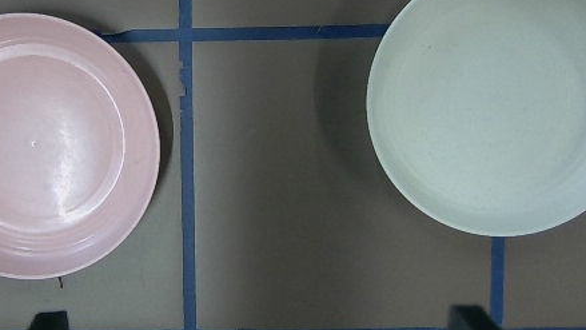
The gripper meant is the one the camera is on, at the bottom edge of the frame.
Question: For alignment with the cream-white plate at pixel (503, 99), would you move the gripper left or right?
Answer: I'm going with right.

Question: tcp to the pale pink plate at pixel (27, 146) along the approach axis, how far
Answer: Around 326 millimetres forward.

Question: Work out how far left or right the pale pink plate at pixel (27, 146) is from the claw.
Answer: Best guess: 156 millimetres to the left.

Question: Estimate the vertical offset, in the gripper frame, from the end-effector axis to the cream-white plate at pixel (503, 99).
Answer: Around 23 millimetres up, I think.

